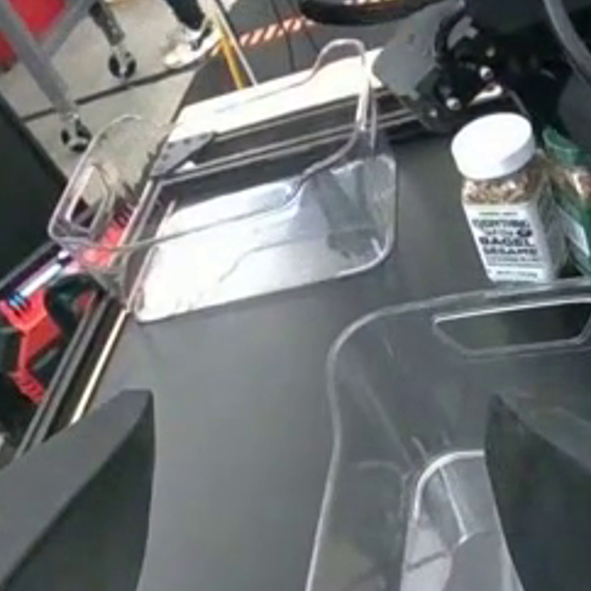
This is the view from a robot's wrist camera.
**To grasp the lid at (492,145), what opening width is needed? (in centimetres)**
4.4 cm

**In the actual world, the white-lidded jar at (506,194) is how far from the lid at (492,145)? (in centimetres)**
2.9 cm or so.

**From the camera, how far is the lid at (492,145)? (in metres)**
Looks like 0.443 m.

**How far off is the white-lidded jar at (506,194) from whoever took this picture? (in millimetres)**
It's roughly 443 mm from the lens.

